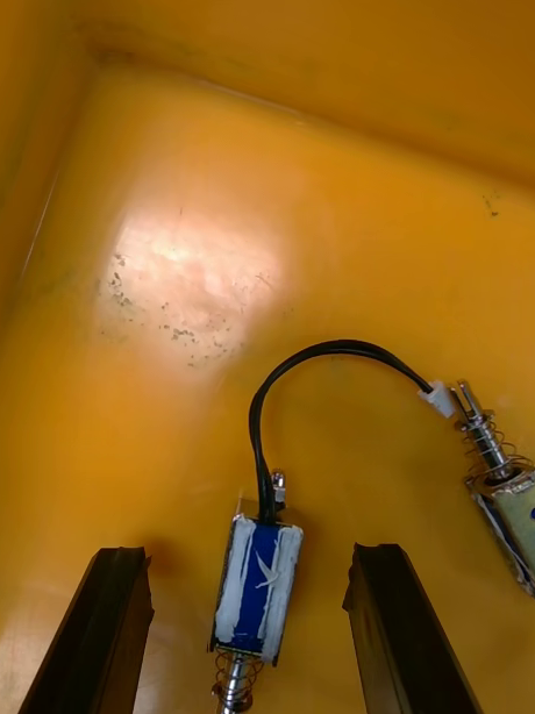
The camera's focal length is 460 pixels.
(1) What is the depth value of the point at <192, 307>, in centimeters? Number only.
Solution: 11.4
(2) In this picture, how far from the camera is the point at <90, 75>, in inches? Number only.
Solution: 4.4
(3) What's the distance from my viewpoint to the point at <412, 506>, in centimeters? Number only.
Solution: 11.4
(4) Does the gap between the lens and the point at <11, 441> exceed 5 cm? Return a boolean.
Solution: True
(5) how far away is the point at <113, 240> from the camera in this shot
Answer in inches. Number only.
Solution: 4.5
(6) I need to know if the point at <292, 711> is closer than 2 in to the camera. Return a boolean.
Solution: False
